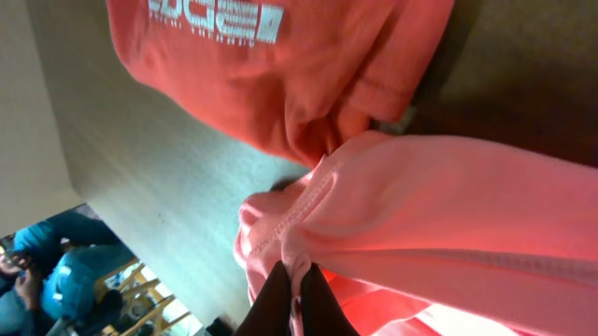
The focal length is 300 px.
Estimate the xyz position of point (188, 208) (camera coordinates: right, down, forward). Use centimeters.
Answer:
(-11.3, 4.1, 30.8)

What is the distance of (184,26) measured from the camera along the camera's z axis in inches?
5.66

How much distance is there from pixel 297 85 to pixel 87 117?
33.7cm

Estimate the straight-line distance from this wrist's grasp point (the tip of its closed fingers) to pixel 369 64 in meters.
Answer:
0.091

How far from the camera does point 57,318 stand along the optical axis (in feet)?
3.819

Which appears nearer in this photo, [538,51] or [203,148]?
[538,51]

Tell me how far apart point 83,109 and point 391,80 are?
1.260 feet

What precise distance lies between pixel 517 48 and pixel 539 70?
12 millimetres

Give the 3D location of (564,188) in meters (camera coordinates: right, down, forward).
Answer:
(0.095, 0.007, 0.107)

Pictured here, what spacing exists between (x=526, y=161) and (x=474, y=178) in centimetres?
1.9

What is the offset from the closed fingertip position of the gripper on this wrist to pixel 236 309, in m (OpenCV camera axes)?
(-0.069, 0.122, 0.239)

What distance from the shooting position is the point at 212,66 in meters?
0.149

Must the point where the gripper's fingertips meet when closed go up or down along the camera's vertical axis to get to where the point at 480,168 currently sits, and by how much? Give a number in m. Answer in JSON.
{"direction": "up", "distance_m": 0.034}

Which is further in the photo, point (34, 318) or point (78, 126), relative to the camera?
point (34, 318)

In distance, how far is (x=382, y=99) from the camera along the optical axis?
132 mm

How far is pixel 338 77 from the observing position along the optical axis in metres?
0.135

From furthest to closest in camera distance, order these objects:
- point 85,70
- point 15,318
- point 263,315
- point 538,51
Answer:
1. point 15,318
2. point 85,70
3. point 538,51
4. point 263,315

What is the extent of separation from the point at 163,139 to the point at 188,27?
0.163 metres

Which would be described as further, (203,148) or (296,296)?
(203,148)

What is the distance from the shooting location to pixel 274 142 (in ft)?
0.577

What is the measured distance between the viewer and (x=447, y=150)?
0.116m

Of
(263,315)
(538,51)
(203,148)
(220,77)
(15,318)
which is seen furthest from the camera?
(15,318)

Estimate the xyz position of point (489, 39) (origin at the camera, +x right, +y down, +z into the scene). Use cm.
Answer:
(7.3, -5.0, 11.6)

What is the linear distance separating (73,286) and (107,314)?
0.303m

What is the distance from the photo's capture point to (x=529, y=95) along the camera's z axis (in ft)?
0.380

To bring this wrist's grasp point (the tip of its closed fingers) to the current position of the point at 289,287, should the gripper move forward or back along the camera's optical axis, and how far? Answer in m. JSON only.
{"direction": "back", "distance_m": 0.019}

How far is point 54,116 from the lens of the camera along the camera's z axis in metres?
0.432
